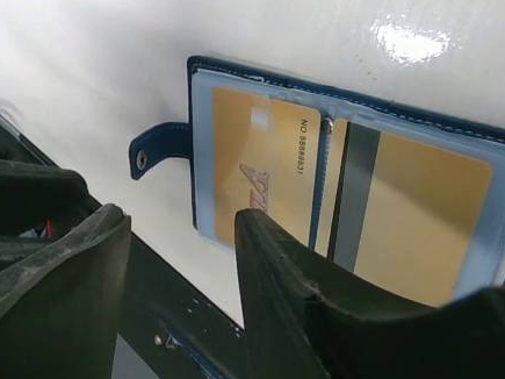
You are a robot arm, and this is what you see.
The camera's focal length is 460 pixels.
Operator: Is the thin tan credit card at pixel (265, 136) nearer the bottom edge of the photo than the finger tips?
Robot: No.
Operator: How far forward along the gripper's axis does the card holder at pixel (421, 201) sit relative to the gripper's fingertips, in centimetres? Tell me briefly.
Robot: About 0.7 cm, forward only.
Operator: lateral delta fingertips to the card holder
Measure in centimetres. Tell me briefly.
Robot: It comes to 8.2 cm to the right.
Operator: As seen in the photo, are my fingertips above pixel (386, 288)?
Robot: Yes.
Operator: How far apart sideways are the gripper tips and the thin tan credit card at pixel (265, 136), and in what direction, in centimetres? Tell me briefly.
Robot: My estimate is 3.6 cm to the right.
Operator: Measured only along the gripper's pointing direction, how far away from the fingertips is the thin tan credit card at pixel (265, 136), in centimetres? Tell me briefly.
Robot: It's 5.3 cm.
